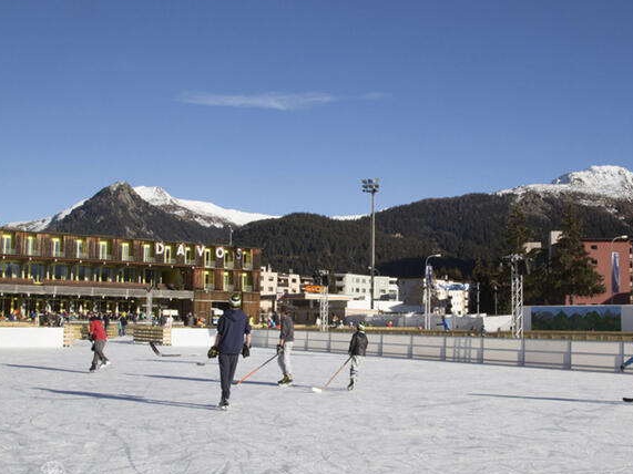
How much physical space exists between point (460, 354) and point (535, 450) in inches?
739

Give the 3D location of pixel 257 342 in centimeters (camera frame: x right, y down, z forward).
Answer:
(-317, 573, 3833)

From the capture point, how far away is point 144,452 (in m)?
8.00

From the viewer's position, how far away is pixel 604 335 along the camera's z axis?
146 feet

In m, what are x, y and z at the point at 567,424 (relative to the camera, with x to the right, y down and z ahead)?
(3.78, 2.83, 10.58)

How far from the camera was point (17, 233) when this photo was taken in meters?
79.6

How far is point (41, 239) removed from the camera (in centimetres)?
8030

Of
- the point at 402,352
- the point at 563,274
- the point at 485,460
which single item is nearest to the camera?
the point at 485,460

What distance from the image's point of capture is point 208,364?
2281 cm

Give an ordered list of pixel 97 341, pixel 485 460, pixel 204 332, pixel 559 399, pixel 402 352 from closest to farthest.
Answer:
pixel 485 460, pixel 559 399, pixel 97 341, pixel 402 352, pixel 204 332

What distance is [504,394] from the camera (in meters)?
14.7

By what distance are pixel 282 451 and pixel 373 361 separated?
62.2 ft

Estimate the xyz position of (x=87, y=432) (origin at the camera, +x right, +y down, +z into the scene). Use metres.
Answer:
(-2.97, 2.54, 9.23)

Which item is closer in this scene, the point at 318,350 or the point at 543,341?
the point at 543,341

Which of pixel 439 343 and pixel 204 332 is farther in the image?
pixel 204 332

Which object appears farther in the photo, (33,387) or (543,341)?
(543,341)

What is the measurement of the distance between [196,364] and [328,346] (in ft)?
35.5

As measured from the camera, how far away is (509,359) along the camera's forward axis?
2516 centimetres

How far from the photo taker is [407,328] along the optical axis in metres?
58.2

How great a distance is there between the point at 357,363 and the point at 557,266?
61929mm

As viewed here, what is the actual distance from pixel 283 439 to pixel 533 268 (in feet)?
226

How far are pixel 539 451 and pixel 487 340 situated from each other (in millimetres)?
18189

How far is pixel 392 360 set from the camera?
27.7 metres
